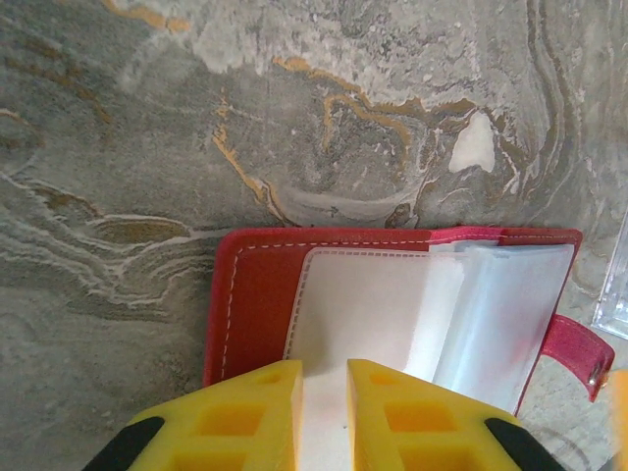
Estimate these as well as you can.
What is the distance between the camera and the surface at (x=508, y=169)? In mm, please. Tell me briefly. 127 millimetres.
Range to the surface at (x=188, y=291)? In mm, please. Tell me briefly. Its depth is about 80 millimetres.
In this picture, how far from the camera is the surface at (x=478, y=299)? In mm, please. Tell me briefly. It's 125 millimetres away.
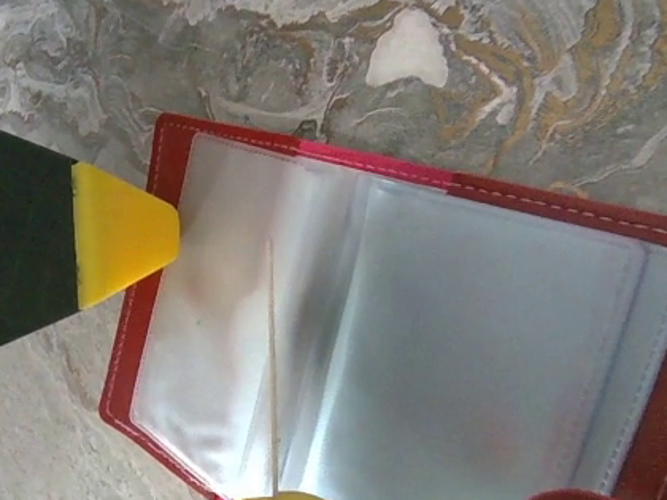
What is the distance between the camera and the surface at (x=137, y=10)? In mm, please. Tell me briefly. 211 millimetres.
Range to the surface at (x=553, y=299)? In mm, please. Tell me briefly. Its depth is about 121 millimetres.
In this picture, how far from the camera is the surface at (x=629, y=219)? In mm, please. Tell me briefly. It's 118 millimetres away.
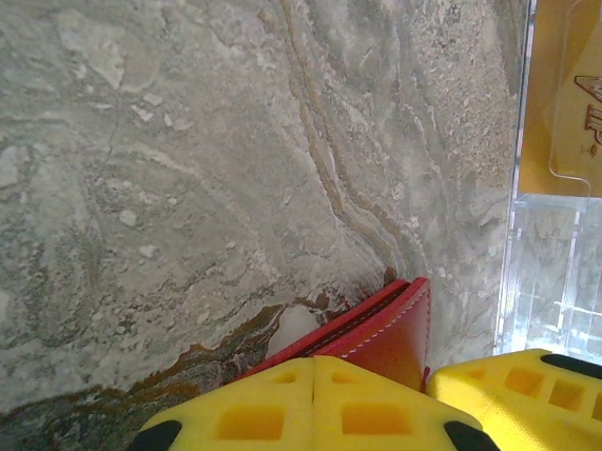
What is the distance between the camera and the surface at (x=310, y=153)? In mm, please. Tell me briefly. 95 millimetres.
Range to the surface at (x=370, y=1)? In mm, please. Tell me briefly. Its depth is about 100 millimetres.
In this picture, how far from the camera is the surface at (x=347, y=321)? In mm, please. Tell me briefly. It's 112 millimetres away.
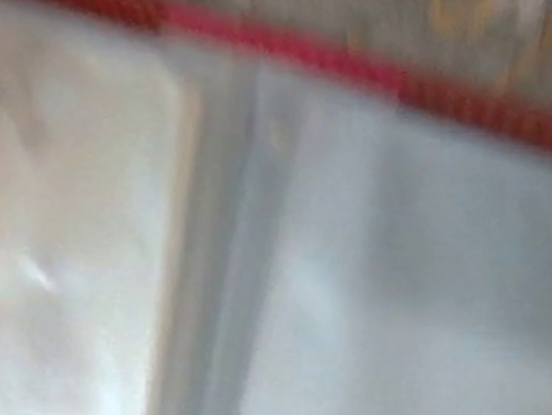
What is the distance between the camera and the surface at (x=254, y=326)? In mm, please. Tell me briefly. 133 millimetres.
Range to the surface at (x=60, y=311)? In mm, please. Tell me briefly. Its depth is about 150 millimetres.
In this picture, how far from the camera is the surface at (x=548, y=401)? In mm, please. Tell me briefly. It's 114 millimetres away.
